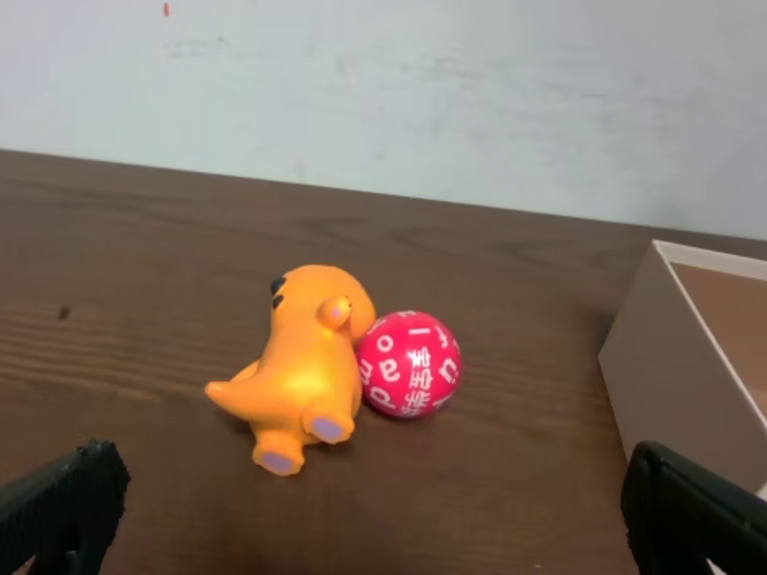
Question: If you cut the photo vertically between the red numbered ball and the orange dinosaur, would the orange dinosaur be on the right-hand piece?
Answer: No

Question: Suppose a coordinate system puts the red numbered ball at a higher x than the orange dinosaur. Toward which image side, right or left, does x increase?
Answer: Right

